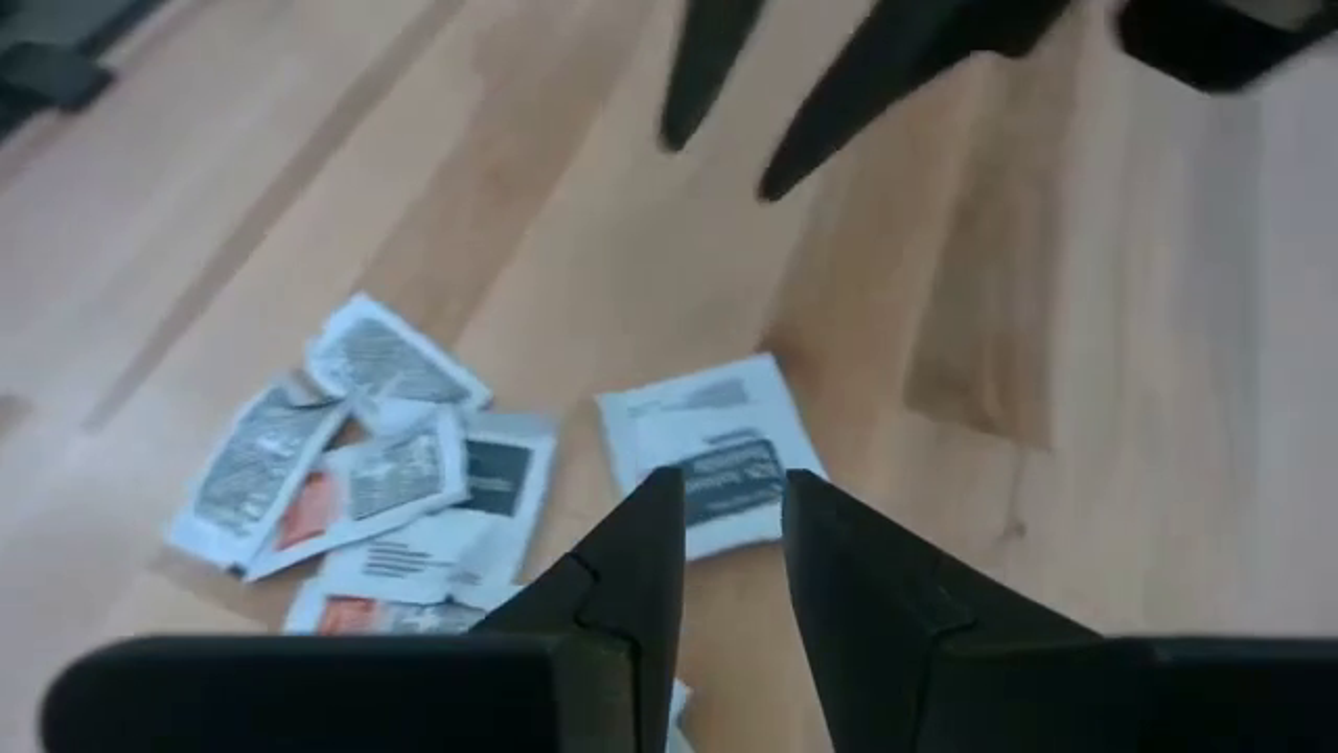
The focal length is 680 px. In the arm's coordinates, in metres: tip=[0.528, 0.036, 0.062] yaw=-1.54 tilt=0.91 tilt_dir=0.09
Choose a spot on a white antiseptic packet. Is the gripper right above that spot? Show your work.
White antiseptic packet: at (707, 421)
Going straight down, the gripper lands at: (731, 595)
Gap right in the picture ~ -0.005 m
Gap up in the picture ~ 0.045 m
Picture right, in the arm's axes = (cos(yaw), sin(yaw)) = (cos(-1.54), sin(-1.54)) = (0.031, -1.000)
Picture up, in the arm's axes = (-sin(yaw), cos(yaw)) = (1.000, 0.031)
Move = gap right * picture right + gap up * picture up = -0.005 * (0.031, -1.000) + 0.045 * (1.000, 0.031) = (0.045, 0.006) m
Target = tip + move = (0.528, 0.036) + (0.045, 0.006) = (0.573, 0.042) m
Length of the move = sqrt(0.045**2 + 0.006**2) = 0.045 m
Lined up (within 0.02 m)? 0.045 >= 0.02, so no
